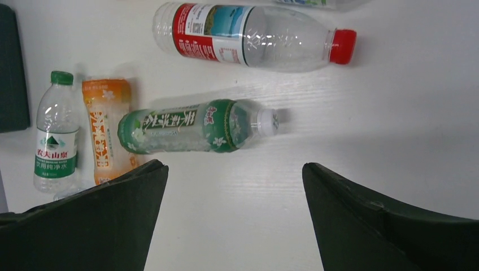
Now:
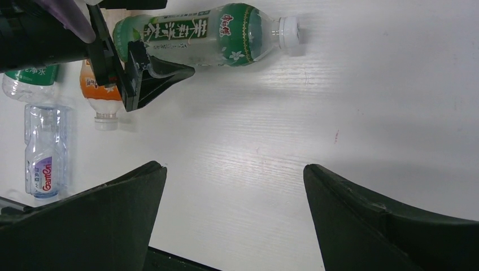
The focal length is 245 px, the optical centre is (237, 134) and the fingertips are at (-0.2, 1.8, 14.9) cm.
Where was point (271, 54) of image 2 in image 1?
[252, 140]
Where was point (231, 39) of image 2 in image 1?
[214, 127]
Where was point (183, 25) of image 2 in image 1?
[176, 115]
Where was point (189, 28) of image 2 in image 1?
[180, 118]
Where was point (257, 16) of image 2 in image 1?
[239, 108]
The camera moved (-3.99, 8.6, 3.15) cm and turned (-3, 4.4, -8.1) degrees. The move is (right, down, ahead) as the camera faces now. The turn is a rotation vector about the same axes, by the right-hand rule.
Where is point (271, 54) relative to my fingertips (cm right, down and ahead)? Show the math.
Match in image 1: (252, 140)
Lens distortion: small
Corrected for the turn = (252, 140) rotated by (3, -4.4, 8.1) degrees = (233, 128)
Disparity in y = 128 − 54 = 74 px
Pixels from centre = 128 − 134 = -6 px
Depth = (focal length × move down − pixels from centre × move ahead) / disparity = (245 × 8.6 − (-6) × 3.15) / 74 = (2107 − (-18.9)) / 74 = 2125.9 / 74 = 28.7 cm
Right of the camera = (x − centre x) × depth / focal length = (271 − 237) × 28.7 / 245 = 4.0 cm
Down from the camera = (y − centre y) × depth / focal length = (54 − 134) × 28.7 / 245 = -9.4 cm
Offset = (right, down, depth) − fingertips = (4.0, -9.4, 28.7) − (-0.2, 1.8, 14.9) = (4.2, -11.2, 13.8) cm
Would closing now pinch that exact spot? no
